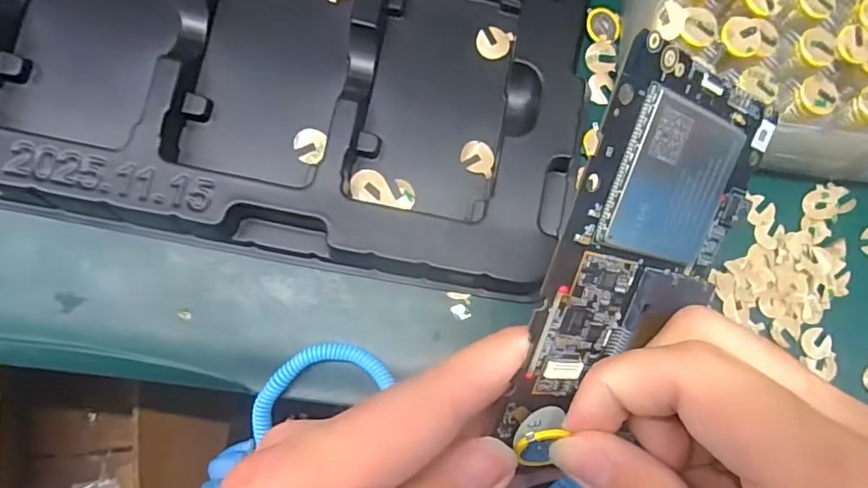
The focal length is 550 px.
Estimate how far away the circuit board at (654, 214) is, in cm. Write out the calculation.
Opposite edges: (662, 37), (509, 446)
Actual size ~ 12.8 cm
Size in the image = sqrt((662 - 509)**2 + (446 - 37)**2) = 437 px
Distance from the camera = focal length * actual size / size in the image = 550 * 12.8 / 437 = 16.1 cm
